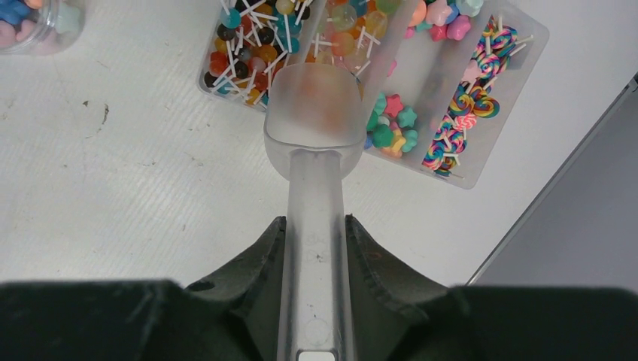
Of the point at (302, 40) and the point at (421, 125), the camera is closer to the point at (302, 40).
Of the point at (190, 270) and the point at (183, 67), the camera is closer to the point at (183, 67).
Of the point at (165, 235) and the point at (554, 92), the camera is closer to the point at (165, 235).
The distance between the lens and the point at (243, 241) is fourteen inches.
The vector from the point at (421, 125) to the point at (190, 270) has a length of eleven inches.
